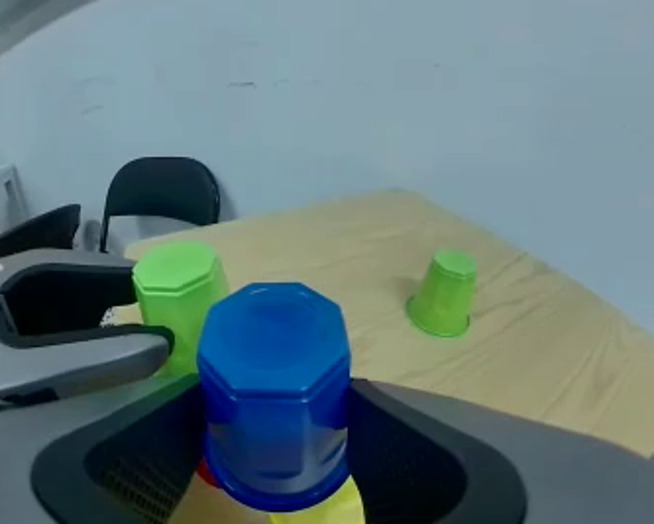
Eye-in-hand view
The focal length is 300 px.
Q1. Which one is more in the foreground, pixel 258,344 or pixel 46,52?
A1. pixel 258,344

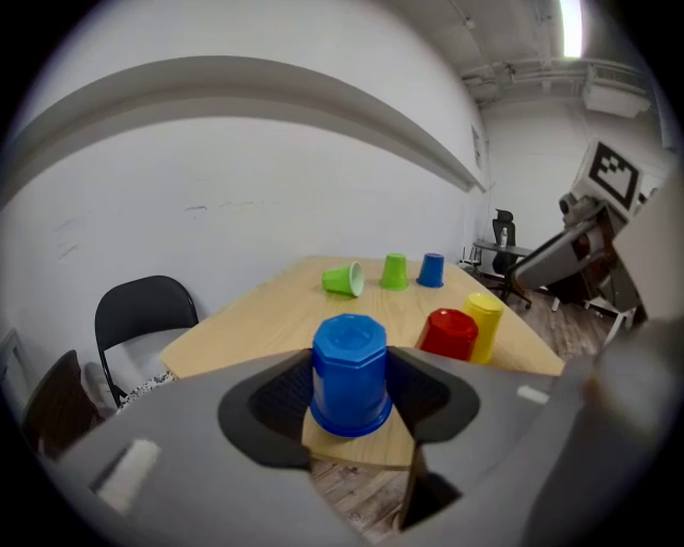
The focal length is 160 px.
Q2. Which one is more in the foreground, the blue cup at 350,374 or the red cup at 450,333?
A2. blue cup

